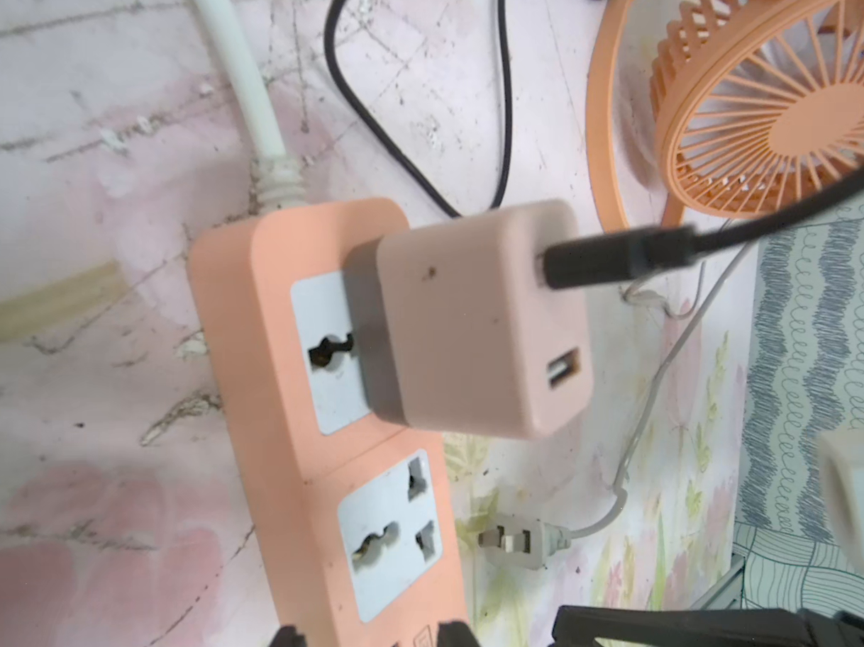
Input: How wide is the adapter seen at [469, 340] where the fingers would close on it? Reply in plain English.
Output: Maybe 5.0 cm.
Input: distance from camera to the adapter seen at [469, 340]? Reply in plain English.
Output: Approximately 8.7 cm.
Input: Distance between the power strip seen at [346, 478] and the adapter seen at [469, 340] please
Reply in plain English.
Output: About 4.7 cm, straight-line.
